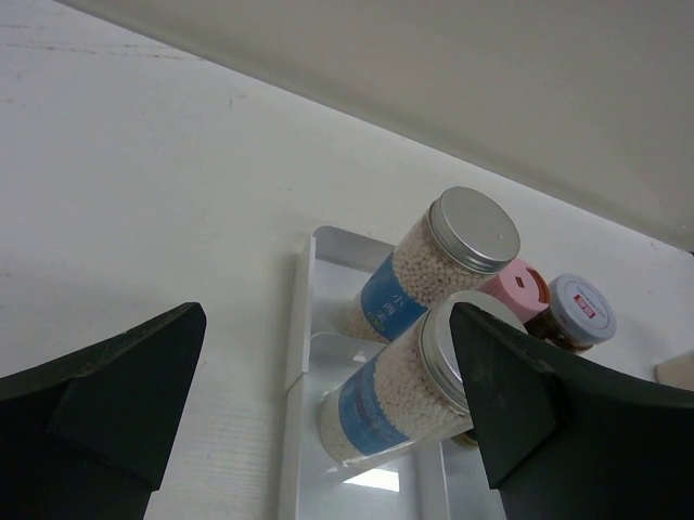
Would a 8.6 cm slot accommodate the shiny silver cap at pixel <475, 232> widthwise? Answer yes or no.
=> yes
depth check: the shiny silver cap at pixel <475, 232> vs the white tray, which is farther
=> the white tray
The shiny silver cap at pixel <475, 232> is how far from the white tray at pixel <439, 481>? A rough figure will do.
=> ~17 cm
